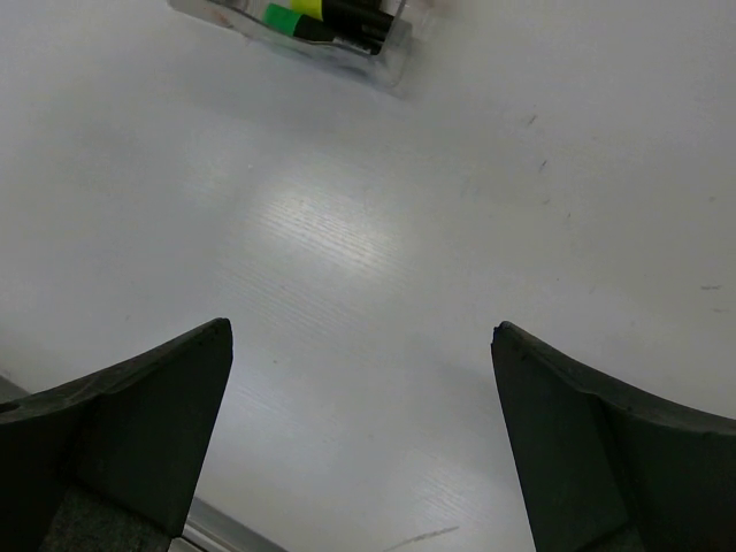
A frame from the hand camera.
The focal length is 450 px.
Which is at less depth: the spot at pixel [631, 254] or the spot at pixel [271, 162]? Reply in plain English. The spot at pixel [631, 254] is the nearer one.
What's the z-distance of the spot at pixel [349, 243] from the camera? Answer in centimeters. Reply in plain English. The depth is 37.1 centimetres.
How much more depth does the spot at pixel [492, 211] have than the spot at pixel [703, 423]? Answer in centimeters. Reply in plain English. by 28.5 centimetres
